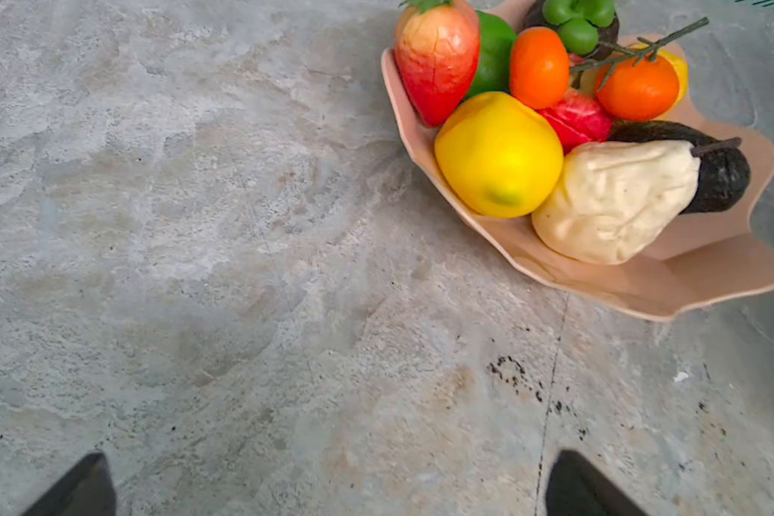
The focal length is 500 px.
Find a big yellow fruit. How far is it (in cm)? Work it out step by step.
Pixel: (497, 148)
Edges: (455, 111), (543, 200)
Span in pixels = √((543 - 455)² + (200 - 111)²) = 125 px
True span ≈ 6.6 cm
Depth = focal length · true span / span in pixels = 500 · 6.6 / 125 = 26.4 cm
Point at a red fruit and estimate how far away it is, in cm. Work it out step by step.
Pixel: (438, 30)
Edges: (394, 48), (479, 48)
Span in pixels = 479 - 394 = 85 px
True span ≈ 4.7 cm
Depth = focal length · true span / span in pixels = 500 · 4.7 / 85 = 27.6 cm
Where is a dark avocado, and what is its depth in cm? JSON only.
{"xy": [725, 173], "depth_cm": 28.4}
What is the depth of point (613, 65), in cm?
28.7
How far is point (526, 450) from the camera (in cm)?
25.2
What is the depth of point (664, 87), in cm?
28.3
